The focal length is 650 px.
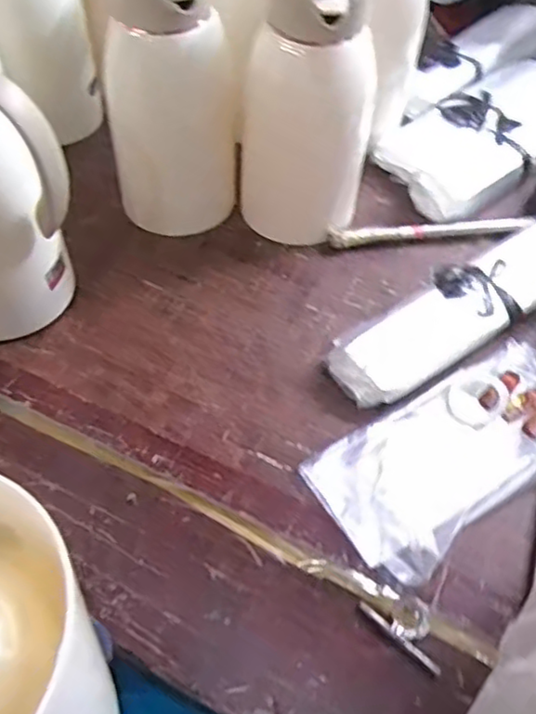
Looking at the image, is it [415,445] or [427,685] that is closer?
[427,685]

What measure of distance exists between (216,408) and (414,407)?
0.186 meters

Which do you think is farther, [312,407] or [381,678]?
[312,407]

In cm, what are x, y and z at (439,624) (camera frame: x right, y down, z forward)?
(13.2, 20.5, 51.8)

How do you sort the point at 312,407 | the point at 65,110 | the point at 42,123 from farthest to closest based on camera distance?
the point at 65,110 > the point at 312,407 > the point at 42,123

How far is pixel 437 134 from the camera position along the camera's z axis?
810 mm

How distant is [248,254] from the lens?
0.720 metres

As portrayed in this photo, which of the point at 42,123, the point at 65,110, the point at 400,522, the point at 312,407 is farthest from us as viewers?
the point at 65,110

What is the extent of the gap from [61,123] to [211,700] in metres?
0.613

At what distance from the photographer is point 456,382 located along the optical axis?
63.3 cm

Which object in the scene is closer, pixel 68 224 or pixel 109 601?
pixel 109 601

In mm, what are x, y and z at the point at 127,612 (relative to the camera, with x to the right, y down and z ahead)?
(-108, 196, 515)

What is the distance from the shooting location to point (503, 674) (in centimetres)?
35.3

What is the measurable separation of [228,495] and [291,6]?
438 millimetres

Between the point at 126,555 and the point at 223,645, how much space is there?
103 millimetres

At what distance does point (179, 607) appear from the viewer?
521mm

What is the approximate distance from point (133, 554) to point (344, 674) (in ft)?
0.610

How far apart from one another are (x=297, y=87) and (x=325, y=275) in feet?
0.659

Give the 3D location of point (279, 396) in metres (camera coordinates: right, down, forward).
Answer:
(0.010, 0.037, 0.627)

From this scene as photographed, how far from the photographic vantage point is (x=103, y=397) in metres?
0.602

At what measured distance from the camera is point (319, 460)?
58.4 centimetres

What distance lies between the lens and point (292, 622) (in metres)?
0.518

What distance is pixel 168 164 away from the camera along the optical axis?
66.9 cm
